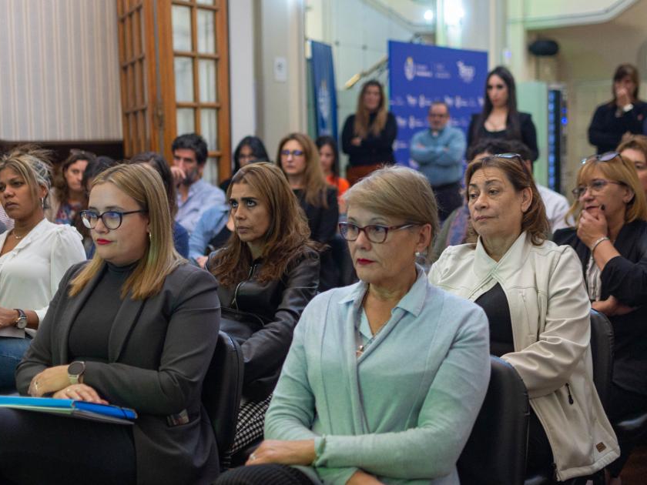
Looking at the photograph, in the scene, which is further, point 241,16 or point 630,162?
point 241,16

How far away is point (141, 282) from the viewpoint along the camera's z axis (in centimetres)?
206

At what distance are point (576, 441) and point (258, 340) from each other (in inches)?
38.1

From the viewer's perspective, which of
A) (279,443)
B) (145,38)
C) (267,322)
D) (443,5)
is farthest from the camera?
(443,5)

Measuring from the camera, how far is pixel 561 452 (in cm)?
203

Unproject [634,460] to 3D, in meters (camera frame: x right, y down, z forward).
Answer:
(1.18, 0.83, 3.19)

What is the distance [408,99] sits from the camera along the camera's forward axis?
732cm

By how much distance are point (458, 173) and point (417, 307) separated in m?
4.36

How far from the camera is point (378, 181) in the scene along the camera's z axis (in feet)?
5.68

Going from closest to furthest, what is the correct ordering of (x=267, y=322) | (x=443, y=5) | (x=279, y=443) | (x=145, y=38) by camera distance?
(x=279, y=443) → (x=267, y=322) → (x=145, y=38) → (x=443, y=5)

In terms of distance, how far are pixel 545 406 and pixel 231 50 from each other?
447cm

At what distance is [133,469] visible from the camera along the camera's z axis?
1.94 metres

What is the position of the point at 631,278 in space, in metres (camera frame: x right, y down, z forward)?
(0.94, 0.11, 2.58)

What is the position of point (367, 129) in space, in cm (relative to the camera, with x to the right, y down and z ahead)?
(34, -86, 643)

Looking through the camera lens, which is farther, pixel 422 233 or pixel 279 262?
pixel 279 262

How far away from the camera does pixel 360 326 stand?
1.76 m

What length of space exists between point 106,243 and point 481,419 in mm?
1001

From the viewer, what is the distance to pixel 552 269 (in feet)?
7.25

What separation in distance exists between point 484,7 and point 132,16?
546 centimetres

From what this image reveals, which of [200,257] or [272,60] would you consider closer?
[200,257]

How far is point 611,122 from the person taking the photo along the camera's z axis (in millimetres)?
6136

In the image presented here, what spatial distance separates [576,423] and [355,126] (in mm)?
4615

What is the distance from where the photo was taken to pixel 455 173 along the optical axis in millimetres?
5917
